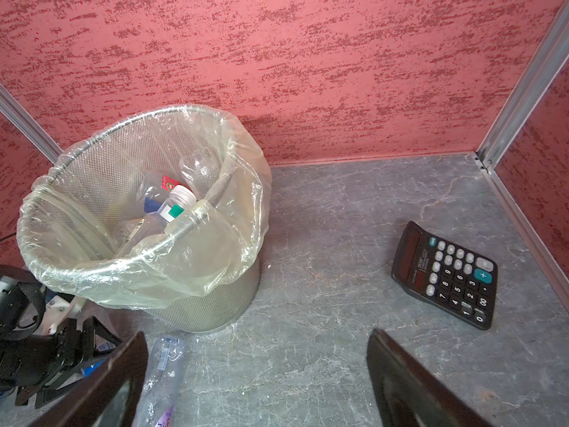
Whether the black calculator is to the gripper's right.
yes
find the forward offset of the black calculator from the fingertips along the gripper's axis
24.2 centimetres
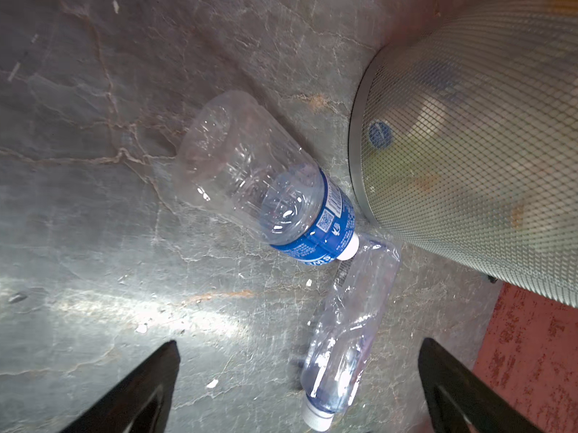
Whether the white-capped plastic bottle located at 357,296 is to the gripper's right.
yes
find the forward offset of the white-capped plastic bottle located at 357,296 from the fingertips along the gripper's axis
10.8 centimetres
